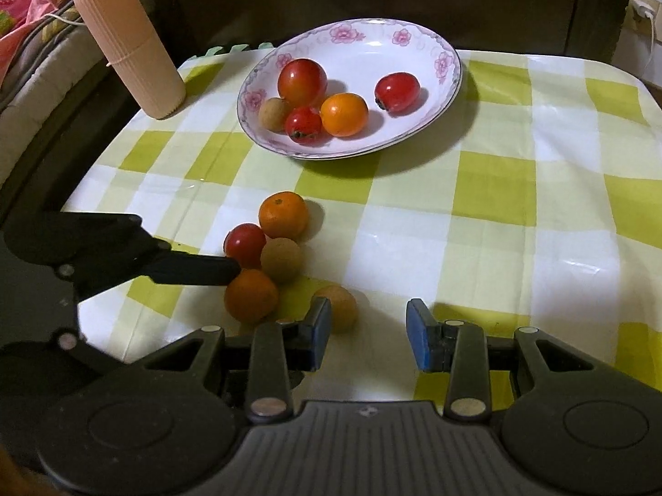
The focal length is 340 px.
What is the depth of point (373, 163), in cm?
24.8
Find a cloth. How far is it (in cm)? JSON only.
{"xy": [545, 204], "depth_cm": 20.6}
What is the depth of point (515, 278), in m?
0.187
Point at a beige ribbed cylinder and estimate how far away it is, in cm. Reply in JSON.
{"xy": [112, 12], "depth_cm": 20.0}
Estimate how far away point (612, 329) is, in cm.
15.2
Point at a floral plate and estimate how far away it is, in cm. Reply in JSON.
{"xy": [358, 52], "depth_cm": 30.3}
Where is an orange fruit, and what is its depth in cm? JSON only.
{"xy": [343, 113], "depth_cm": 23.4}
